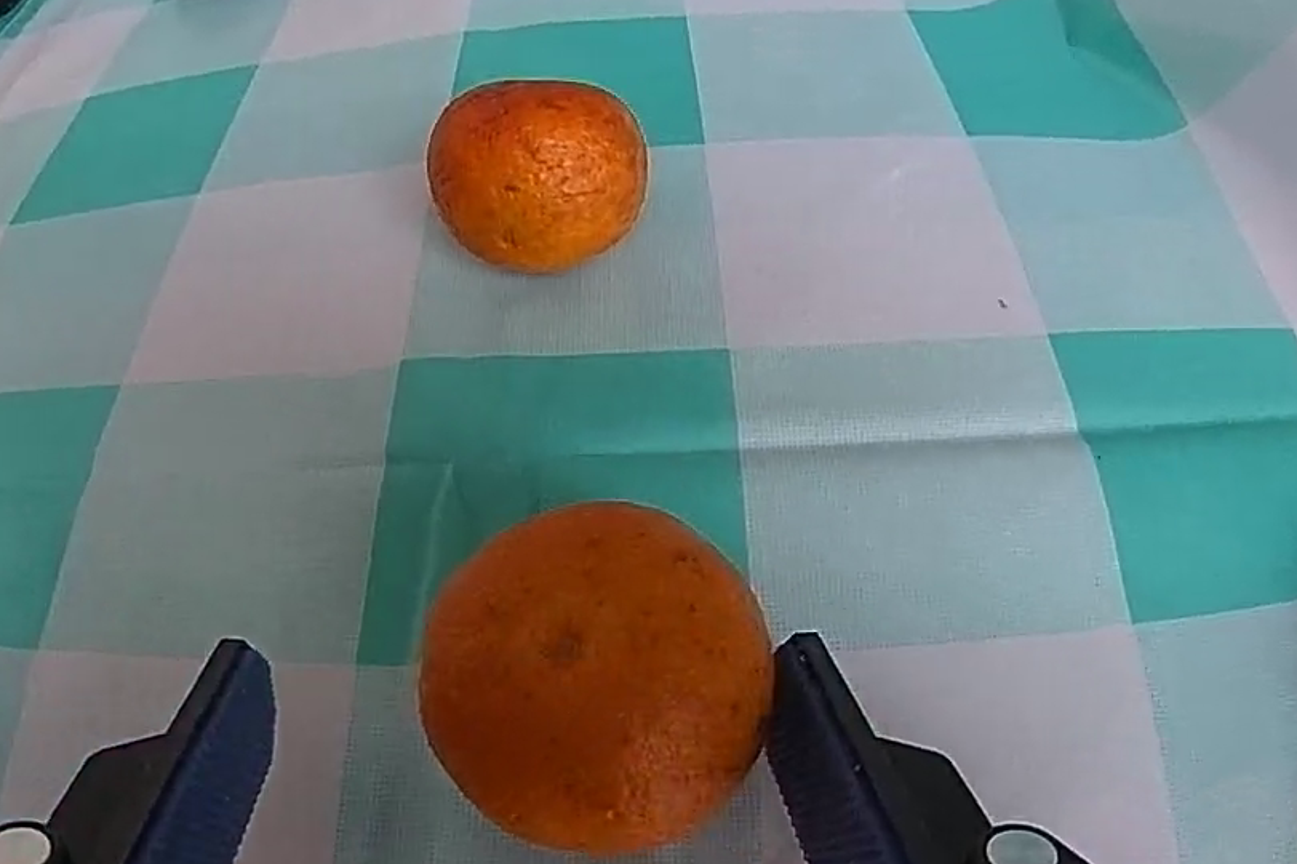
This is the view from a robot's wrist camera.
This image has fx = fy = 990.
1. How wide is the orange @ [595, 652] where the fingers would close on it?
Probably around 4.0 centimeters.
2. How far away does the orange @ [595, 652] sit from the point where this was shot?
Close to 10.2 centimeters.
